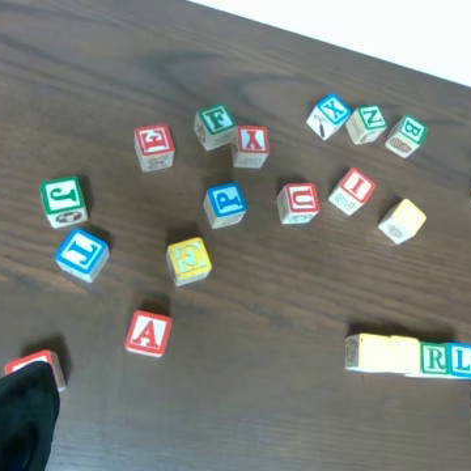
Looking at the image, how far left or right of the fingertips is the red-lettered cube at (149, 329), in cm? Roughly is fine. Left: 9 centimetres
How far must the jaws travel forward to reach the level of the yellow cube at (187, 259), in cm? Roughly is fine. 24 centimetres
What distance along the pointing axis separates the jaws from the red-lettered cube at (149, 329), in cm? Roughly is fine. 20 centimetres
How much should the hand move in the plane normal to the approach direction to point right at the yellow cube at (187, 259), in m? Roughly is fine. Left: 0.06 metres, then down: 0.10 metres
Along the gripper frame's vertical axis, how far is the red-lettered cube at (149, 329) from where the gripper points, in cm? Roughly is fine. Down: 14 centimetres
